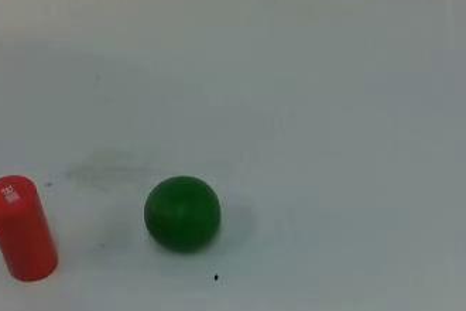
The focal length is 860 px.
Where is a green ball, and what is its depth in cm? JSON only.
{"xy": [184, 205], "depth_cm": 48.7}
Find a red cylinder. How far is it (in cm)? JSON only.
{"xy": [12, 201], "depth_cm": 45.6}
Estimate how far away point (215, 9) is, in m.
0.666
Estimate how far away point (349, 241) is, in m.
0.512
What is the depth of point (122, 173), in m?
0.554
